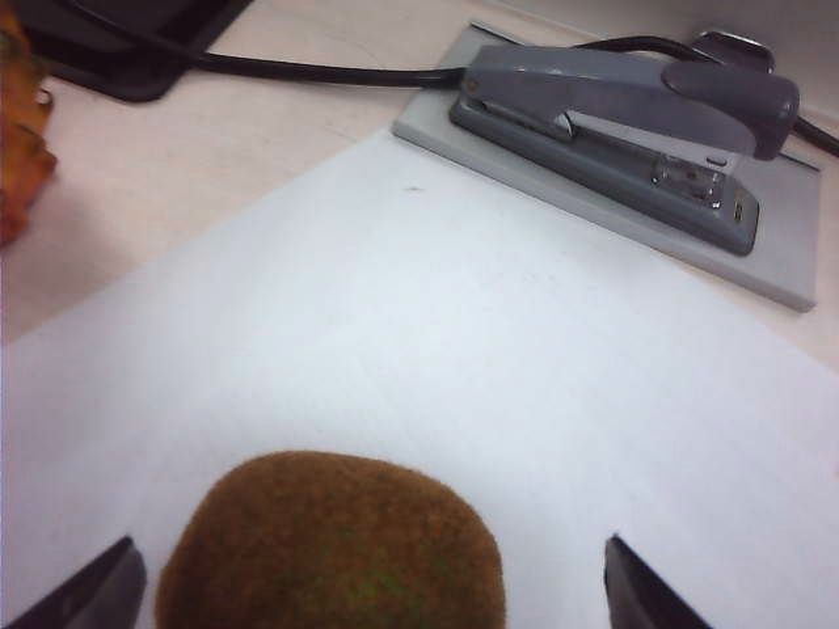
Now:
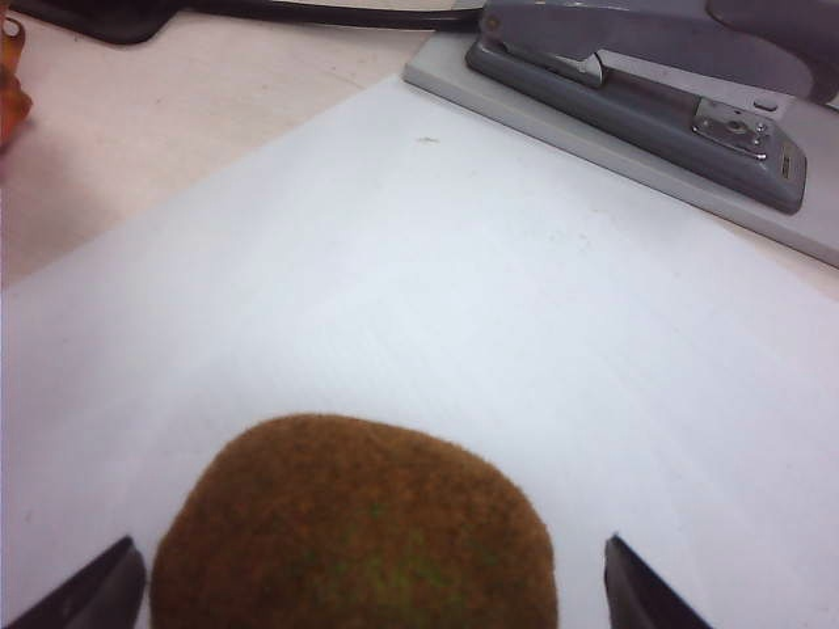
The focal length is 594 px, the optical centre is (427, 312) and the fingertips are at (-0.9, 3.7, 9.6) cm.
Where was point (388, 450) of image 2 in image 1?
[356, 479]
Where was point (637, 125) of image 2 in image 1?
[604, 176]
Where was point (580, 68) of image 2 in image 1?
[551, 125]
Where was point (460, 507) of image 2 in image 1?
[418, 526]
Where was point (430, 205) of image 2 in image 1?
[415, 250]
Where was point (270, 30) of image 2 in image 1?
[271, 88]
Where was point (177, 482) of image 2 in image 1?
[176, 514]
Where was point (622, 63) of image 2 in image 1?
[588, 122]
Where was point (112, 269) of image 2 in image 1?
[126, 311]
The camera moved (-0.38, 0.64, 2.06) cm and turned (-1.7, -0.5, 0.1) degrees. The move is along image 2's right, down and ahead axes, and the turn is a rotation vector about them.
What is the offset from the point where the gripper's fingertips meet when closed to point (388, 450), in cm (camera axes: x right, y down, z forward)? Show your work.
In image 1: (356, 479)
Lens distortion: small, but the point shifts too little to triangulate reliably
Depth: about 10.3 cm
Right of the camera = (x - centre x) * depth / focal length = (388 - 427) * 10.3 / 594 = -0.7 cm
Down from the camera = (y - centre y) * depth / focal length = (450 - 312) * 10.3 / 594 = 2.4 cm
From the fingertips = (right, down, depth) - fingertips = (-0.7, 2.4, 10.3) - (-0.9, 3.7, 9.6) = (0.2, -1.3, 0.7) cm
Would the fingertips close on that exact spot? maybe
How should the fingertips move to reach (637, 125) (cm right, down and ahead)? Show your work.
In image 1: (604, 176)
Lens distortion: small
Without the rotation = (604, 176) rotated by (1.7, 0.5, -0.1) degrees = (611, 157)
Parallax in y = 157 - 125 = 32 px
Pixels from centre = 157 - 312 = -155 px
Depth = (focal length * move down - pixels from centre * move ahead) / parallax = (594 * 0.64 - (-155) * 2.06) / 32 = (380.16 - (-319.3)) / 32 = 699.46 / 32 = 21.9 cm
Right of the camera = (x - centre x) * depth / focal length = (637 - 427) * 21.9 / 594 = 7.7 cm
Down from the camera = (y - centre y) * depth / focal length = (125 - 312) * 21.9 / 594 = -6.9 cm
From the fingertips = (right, down, depth) - fingertips = (7.7, -6.9, 21.9) - (-0.9, 3.7, 9.6) = (8.6, -10.6, 12.3) cm
Would the fingertips close on that exact spot? no
